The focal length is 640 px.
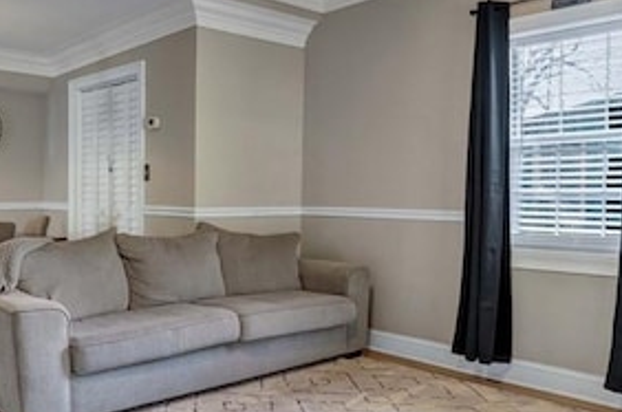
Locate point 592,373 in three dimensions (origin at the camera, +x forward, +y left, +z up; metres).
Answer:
(3.34, -1.54, -0.91)

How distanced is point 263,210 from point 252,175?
0.95 feet

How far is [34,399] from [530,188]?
110 inches

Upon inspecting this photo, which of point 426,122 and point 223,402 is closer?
point 223,402

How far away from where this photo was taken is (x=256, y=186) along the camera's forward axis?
4.93 metres

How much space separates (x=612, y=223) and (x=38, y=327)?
2.90 metres

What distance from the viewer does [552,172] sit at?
3567 mm

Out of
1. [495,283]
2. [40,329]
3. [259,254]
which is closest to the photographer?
[40,329]

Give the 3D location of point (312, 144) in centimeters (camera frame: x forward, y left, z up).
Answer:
(506, -3, 49)

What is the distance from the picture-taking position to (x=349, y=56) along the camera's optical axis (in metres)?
4.71

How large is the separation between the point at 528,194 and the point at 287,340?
170 cm

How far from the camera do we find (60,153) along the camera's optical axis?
267 inches

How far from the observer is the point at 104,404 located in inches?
127

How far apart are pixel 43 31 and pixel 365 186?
10.7 ft

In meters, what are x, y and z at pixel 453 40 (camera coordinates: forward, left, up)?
(4.00, -0.93, 1.06)

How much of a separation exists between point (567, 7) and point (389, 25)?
4.39ft

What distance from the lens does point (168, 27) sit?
4887 millimetres

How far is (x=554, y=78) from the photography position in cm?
357

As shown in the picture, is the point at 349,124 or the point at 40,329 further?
the point at 349,124

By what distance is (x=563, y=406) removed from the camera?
3.34 m

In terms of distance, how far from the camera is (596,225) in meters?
3.36

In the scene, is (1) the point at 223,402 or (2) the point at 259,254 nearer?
(1) the point at 223,402

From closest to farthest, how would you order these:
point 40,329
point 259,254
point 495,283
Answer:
point 40,329 → point 495,283 → point 259,254
